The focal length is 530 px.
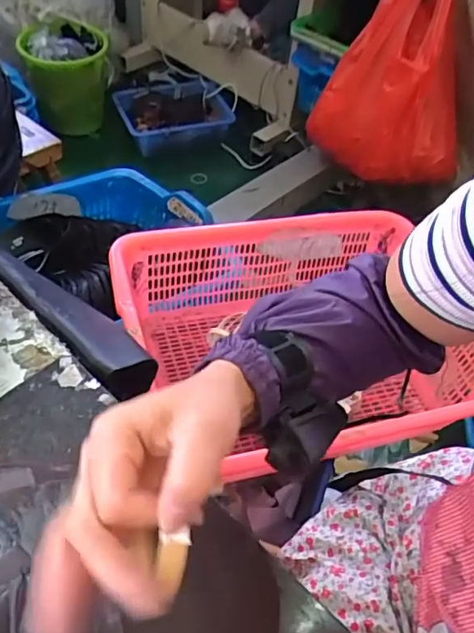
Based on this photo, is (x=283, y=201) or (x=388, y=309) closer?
(x=388, y=309)

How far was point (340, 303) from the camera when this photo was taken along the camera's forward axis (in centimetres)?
38.0

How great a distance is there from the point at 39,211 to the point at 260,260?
0.486 metres

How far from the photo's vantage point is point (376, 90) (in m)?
1.336

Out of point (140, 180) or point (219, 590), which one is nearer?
point (219, 590)

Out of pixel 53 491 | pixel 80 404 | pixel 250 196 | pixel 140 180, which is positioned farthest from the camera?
pixel 250 196

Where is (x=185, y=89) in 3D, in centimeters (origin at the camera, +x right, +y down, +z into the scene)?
(-20.8, -91.0, 221.1)

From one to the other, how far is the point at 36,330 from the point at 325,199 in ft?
5.197

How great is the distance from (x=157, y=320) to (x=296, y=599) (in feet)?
1.859

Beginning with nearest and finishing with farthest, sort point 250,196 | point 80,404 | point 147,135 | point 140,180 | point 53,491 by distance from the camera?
point 53,491 → point 80,404 → point 140,180 → point 250,196 → point 147,135

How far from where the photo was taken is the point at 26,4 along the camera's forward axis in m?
1.930

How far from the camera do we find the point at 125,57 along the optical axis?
2.280 m

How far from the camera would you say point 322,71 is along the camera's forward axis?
66.55 inches

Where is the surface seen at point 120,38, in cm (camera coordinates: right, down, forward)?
(-46.2, -109.3, 218.5)

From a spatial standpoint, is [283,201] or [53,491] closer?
[53,491]

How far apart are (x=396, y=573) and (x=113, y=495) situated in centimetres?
32.4

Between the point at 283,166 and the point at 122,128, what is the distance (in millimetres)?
749

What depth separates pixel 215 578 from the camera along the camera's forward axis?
372 millimetres

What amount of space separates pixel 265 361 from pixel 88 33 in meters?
1.977

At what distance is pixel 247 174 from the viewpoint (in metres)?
2.049

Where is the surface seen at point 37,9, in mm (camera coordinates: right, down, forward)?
(-699, -1069, 1939)

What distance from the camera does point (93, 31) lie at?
1917 mm

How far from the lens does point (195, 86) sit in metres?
2.226
